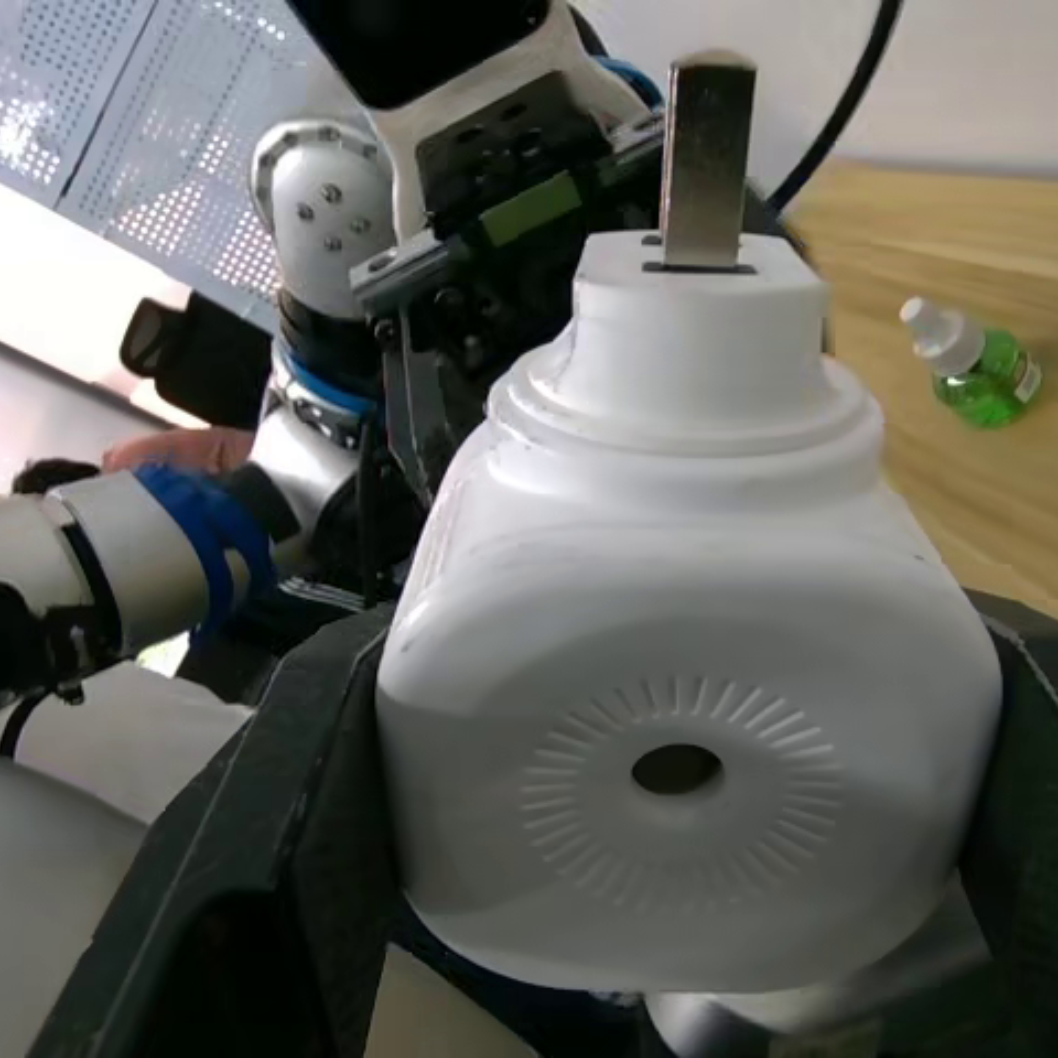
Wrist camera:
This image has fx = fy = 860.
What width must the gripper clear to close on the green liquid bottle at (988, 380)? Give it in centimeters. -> 3.9 centimeters wide.
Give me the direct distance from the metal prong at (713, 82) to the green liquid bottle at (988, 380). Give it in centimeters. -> I'd say 37.7 centimeters.
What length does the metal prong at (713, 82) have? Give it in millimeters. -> Estimated 17 millimeters.
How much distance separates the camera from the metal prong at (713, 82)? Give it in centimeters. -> It's roughly 6.9 centimeters from the lens.
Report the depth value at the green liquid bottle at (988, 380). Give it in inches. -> The depth is 15.7 inches.
